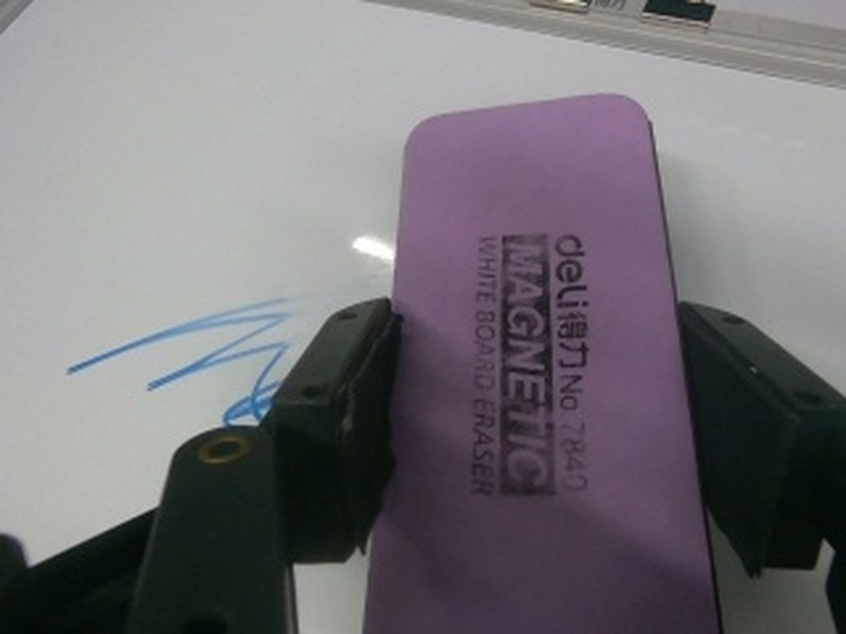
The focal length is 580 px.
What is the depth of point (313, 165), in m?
0.160
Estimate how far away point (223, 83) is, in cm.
18.1
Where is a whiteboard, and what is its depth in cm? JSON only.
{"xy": [159, 146], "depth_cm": 17.5}
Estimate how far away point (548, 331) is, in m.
0.085
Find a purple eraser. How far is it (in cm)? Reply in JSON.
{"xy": [540, 537], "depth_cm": 7.5}
